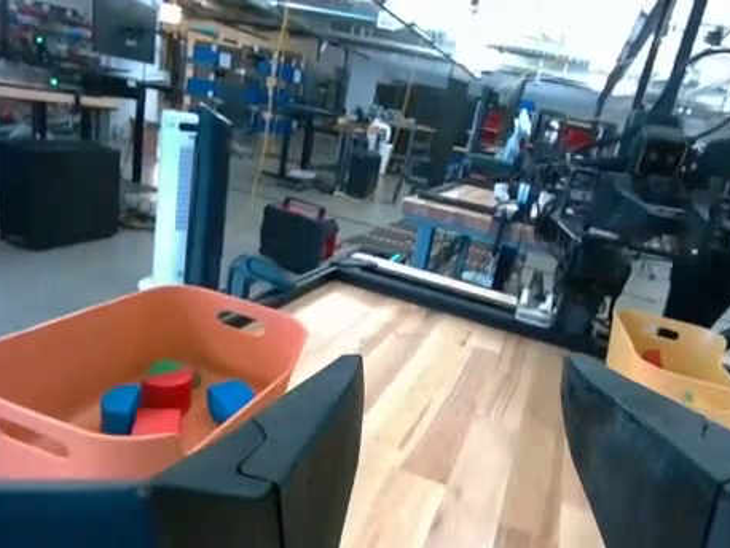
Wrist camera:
- the red block at pixel (x=156, y=421) side-to-side offset from the fingertips: Left: 19.5 cm.
- the orange bin at pixel (x=37, y=375) sideways distance from gripper: Left: 26.7 cm.
- Fingers up or down in cam image for the red block at pixel (x=156, y=421): Down.
- remaining stroke from the jaw tips to the red block at pixel (x=156, y=421): 20.9 cm.
- fingers to the orange bin at pixel (x=37, y=375) forward along the approach axis: 20.4 cm.
